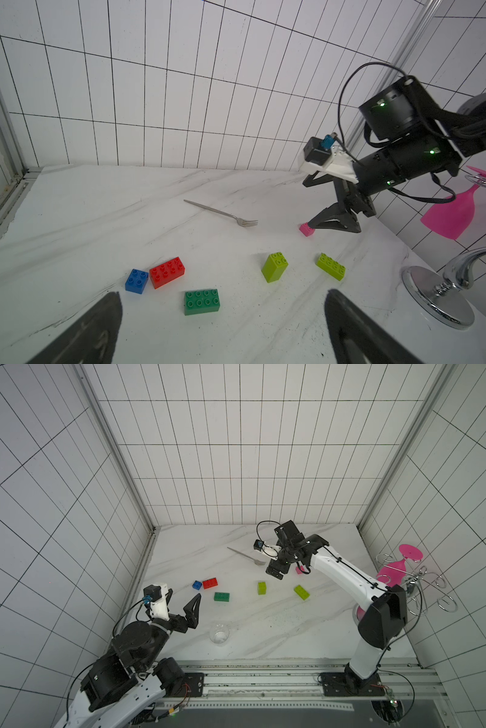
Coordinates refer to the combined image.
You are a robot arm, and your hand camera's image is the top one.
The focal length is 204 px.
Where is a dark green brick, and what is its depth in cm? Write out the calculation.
Position in the image: (201, 301)
Opposite edges: (184, 304), (219, 299)
Span in pixels = √((219 - 184)² + (304 - 299)²) = 35 px
Real span ≈ 6.5 cm
Distance from the camera = focal length · real span / span in pixels = 204 · 6.5 / 35 = 37.9 cm
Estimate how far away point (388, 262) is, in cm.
58.9
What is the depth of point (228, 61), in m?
0.599
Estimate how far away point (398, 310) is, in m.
0.477
